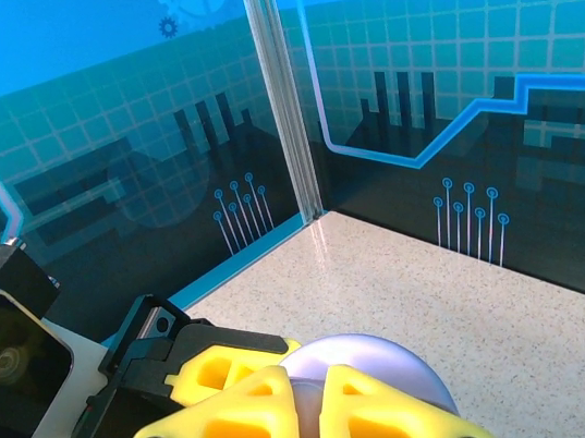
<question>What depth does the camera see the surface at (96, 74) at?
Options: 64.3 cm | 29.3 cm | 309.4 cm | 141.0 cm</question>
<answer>64.3 cm</answer>
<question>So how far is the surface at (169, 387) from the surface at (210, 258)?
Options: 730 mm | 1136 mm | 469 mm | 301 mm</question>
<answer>730 mm</answer>
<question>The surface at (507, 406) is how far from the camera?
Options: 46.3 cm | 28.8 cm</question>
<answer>46.3 cm</answer>
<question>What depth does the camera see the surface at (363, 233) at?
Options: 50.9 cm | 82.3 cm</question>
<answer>82.3 cm</answer>
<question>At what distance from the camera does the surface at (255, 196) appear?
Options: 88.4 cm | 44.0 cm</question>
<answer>88.4 cm</answer>
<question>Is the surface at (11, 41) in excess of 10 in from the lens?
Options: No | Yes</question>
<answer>Yes</answer>
